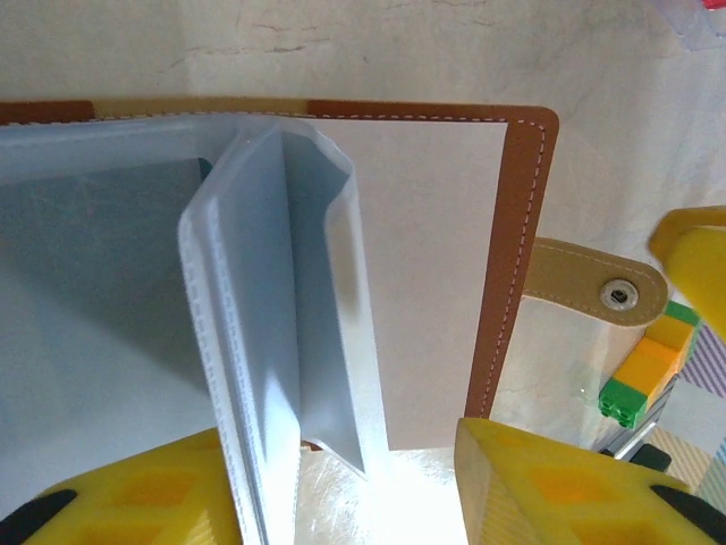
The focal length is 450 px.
Between the spot at pixel (661, 426) and the spot at pixel (511, 184), the more distant from the lens is the spot at pixel (661, 426).
In this photo, of the spot at pixel (41, 233) and the spot at pixel (618, 447), the one closer to the camera is the spot at pixel (41, 233).
From where the picture was taken, the spot at pixel (626, 117) is about 22.7 cm away.
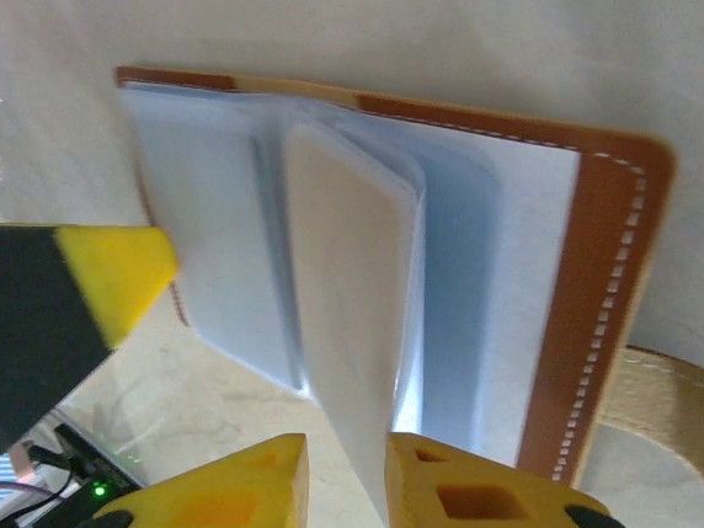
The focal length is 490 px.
Between the spot at pixel (38, 211) and the spot at pixel (330, 501), the more distant from the lens is the spot at pixel (38, 211).
In this photo, of the spot at pixel (453, 16) and the spot at pixel (92, 385), the one closer to the camera is the spot at pixel (453, 16).
From where the picture was taken, the spot at pixel (19, 217) is about 28.2 cm away.
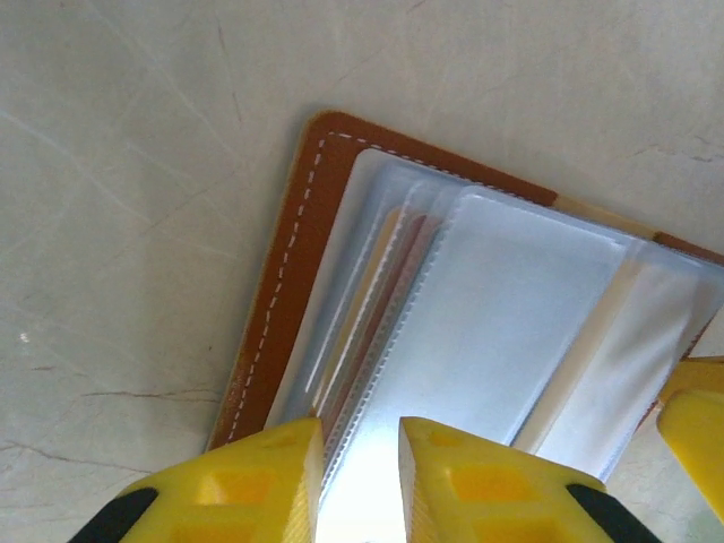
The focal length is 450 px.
In this photo, of the spot at pixel (403, 453) and the spot at pixel (470, 427), the one closer to the camera is the spot at pixel (403, 453).
From where the picture was taken, the spot at pixel (285, 48) is about 6.8 cm away.
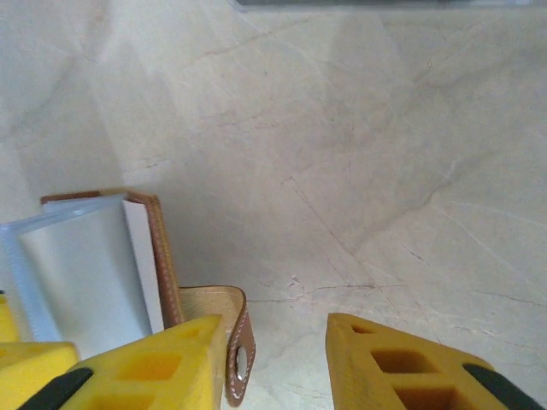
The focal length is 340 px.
In this photo, of the spot at pixel (17, 380) and the spot at pixel (240, 236), the one closer to the camera is the spot at pixel (17, 380).
From where the picture was taken, the spot at pixel (190, 202) is about 17.4 cm away.
